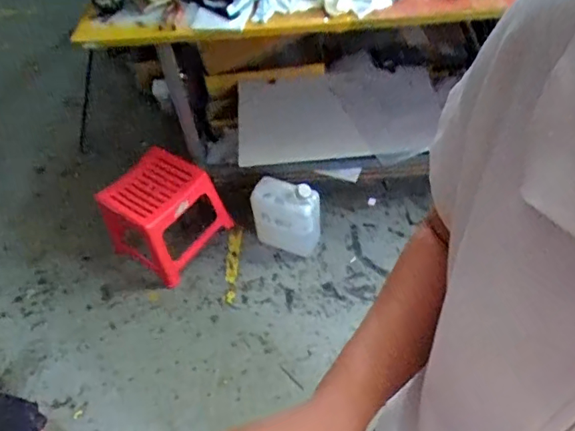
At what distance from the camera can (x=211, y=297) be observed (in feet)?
4.864

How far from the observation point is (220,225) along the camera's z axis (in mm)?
1516

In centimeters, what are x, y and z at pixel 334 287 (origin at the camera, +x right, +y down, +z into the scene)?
(13.8, 21.2, 147.0)

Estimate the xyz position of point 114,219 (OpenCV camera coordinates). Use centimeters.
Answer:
(-48.5, 1.2, 139.8)

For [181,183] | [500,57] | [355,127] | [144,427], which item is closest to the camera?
[500,57]

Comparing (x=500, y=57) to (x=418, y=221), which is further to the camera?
(x=418, y=221)

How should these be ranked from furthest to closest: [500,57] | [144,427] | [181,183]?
[181,183] > [144,427] > [500,57]

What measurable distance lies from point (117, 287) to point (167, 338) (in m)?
0.238

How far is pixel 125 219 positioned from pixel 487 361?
1232mm

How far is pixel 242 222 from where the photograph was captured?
60.78 inches

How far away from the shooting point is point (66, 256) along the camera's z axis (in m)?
1.534

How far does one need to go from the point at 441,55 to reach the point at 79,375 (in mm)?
1415

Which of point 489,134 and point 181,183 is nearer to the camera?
point 489,134

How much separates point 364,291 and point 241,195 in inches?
18.39

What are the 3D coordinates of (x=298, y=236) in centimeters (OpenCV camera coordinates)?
(3.1, 6.1, 143.6)

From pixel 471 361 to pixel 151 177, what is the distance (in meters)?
1.246

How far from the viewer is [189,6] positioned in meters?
1.059

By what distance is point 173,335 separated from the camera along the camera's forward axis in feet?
4.630

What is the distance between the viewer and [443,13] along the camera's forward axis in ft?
3.808

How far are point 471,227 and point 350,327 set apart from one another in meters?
1.095

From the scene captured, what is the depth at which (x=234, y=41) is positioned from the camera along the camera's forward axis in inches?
48.38

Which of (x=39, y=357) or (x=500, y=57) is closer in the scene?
(x=500, y=57)

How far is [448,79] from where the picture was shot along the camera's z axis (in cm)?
156.7
